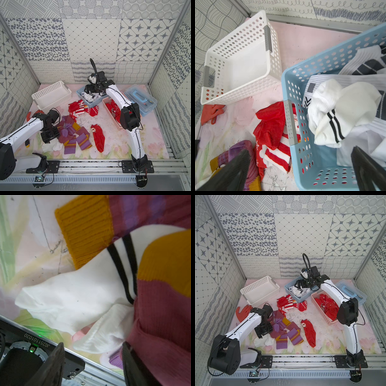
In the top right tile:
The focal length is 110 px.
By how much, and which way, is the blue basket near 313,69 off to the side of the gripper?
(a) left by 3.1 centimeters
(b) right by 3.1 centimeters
b
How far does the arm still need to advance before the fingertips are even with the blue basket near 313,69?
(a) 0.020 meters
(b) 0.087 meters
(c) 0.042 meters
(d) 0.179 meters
d
